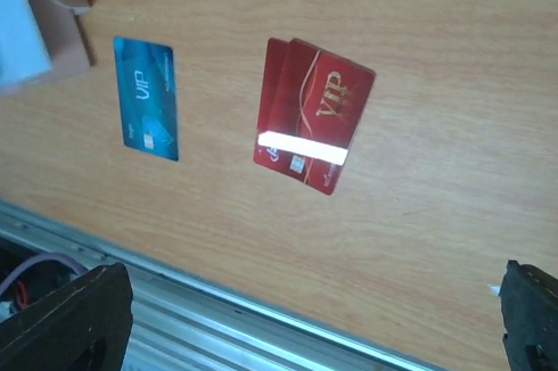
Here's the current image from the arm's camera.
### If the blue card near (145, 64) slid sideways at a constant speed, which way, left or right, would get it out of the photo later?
right

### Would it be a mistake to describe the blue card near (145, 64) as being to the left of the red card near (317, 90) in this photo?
no

